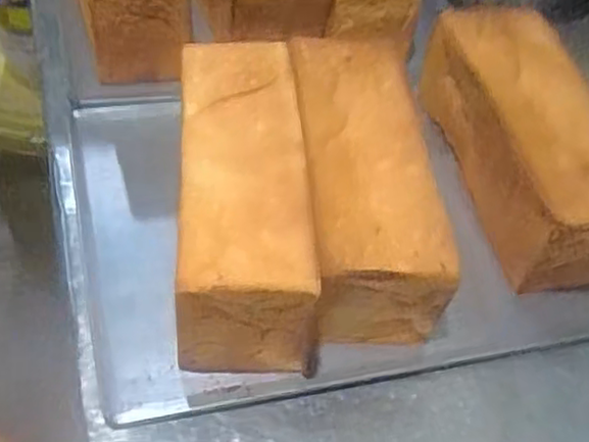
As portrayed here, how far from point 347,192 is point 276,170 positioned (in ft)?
0.187

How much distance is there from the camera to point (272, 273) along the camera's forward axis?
45.3 cm

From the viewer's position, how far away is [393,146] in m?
0.578

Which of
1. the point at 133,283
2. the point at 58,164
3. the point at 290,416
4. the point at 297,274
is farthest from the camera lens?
the point at 58,164

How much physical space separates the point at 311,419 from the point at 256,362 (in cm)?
5.7

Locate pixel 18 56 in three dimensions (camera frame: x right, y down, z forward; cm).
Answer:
(-48.4, -28.8, 124.4)

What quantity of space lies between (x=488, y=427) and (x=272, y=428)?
16.4 cm

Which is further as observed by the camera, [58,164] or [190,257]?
[58,164]

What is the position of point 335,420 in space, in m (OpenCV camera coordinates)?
(0.030, 0.145, 0.509)

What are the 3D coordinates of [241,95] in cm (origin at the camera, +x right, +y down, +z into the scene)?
(-4.3, -10.2, 58.0)

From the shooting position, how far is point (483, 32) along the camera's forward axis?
67.4 cm

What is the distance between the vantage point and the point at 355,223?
1.691 ft

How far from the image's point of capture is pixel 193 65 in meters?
0.601

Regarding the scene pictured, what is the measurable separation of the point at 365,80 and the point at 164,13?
0.215 meters

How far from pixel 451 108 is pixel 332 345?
291mm

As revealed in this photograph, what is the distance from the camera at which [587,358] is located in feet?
1.848

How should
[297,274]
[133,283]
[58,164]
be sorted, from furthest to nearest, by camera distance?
[58,164] → [133,283] → [297,274]

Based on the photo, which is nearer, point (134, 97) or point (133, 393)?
point (133, 393)

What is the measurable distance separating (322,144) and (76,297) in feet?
0.753

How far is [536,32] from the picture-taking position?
0.657 metres

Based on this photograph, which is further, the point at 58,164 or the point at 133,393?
the point at 58,164

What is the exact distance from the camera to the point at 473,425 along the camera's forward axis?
1.720ft

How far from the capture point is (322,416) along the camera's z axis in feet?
1.665
